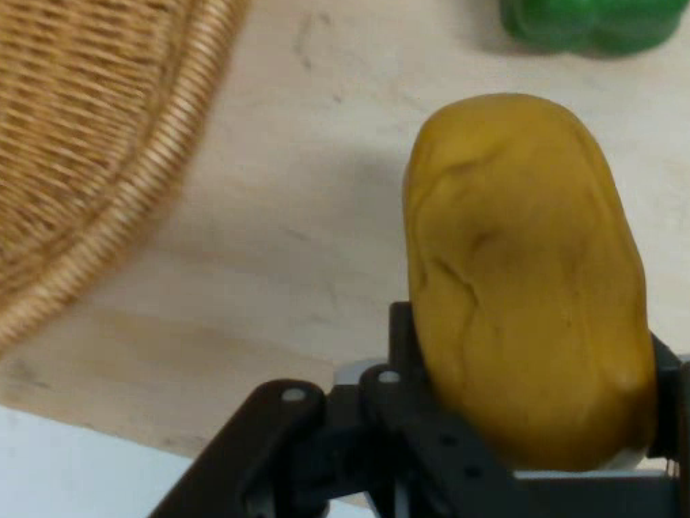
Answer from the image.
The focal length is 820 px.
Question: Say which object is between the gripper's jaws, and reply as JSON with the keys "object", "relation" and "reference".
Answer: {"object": "yellow-brown potato", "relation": "between", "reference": "gripper jaws"}

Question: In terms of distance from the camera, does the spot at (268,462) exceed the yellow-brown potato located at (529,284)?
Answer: no

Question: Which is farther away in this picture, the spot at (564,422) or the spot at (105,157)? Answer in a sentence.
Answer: From the camera's viewpoint, the farther of the spot at (564,422) and the spot at (105,157) is the spot at (105,157).

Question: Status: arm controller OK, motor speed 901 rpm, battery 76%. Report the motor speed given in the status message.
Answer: The motor speed is 901 rpm.

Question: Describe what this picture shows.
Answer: A black gripper holds a yellow-brown potato-like object over a light wooden surface, with part of a woven wicker basket on the left and a shiny green object at the top edge.

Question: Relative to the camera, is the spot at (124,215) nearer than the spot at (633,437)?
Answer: no

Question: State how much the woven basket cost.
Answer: Can't tell from the photo.

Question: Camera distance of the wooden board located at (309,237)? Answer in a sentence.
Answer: The scene depth at the wooden board located at (309,237) is 29.1 centimetres.

